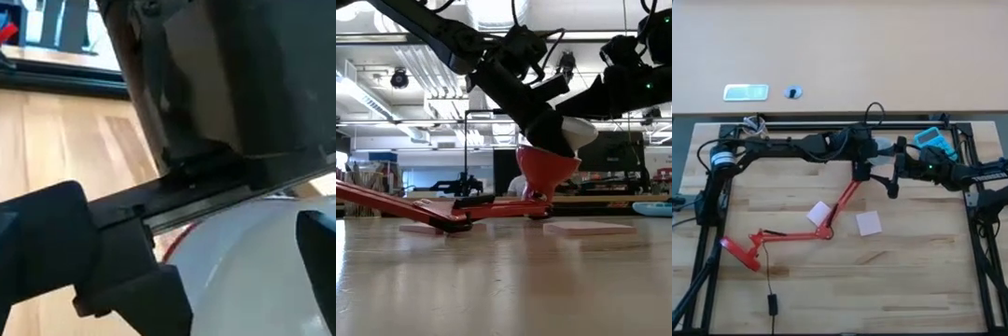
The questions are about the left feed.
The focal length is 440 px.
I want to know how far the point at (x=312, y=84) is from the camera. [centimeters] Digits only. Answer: 8.5
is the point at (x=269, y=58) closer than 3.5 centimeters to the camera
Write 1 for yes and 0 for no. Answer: 0
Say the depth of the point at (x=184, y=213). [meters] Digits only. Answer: 0.131
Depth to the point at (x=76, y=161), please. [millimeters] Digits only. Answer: 427
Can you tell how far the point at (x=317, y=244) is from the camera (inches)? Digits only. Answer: 4.2
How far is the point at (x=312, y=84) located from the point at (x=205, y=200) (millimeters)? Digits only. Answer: 57
